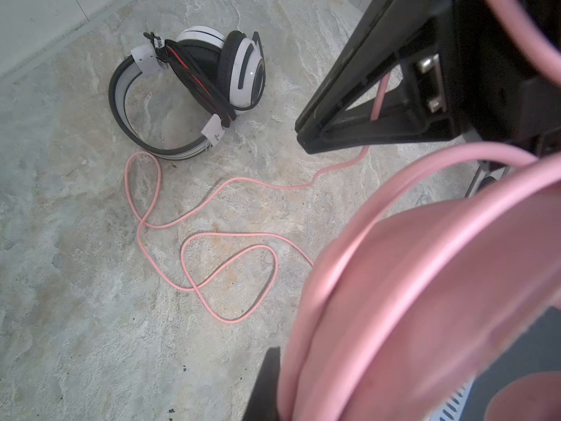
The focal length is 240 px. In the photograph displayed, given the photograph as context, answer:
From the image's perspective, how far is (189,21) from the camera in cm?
46.6

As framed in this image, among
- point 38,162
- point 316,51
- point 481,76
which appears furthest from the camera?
point 316,51

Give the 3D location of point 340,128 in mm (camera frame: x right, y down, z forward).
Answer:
(34, -44, 138)

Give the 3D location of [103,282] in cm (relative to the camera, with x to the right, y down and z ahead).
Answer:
(-24.3, 9.3, 32.2)

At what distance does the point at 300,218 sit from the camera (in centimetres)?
38.8

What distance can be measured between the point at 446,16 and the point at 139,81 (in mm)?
470

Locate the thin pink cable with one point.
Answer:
[248,178]

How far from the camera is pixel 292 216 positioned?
387 mm

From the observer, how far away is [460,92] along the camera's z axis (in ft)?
0.32

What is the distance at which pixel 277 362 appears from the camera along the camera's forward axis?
0.262ft

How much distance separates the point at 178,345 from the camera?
0.31 meters

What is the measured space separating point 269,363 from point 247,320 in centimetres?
27.6

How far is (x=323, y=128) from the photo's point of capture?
0.428 feet

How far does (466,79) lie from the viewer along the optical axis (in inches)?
3.71

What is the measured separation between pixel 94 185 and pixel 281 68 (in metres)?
0.37

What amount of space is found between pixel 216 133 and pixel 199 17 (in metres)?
0.26

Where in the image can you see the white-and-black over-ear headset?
(245,72)

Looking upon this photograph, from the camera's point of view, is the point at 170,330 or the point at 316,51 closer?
the point at 170,330

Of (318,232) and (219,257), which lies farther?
(318,232)
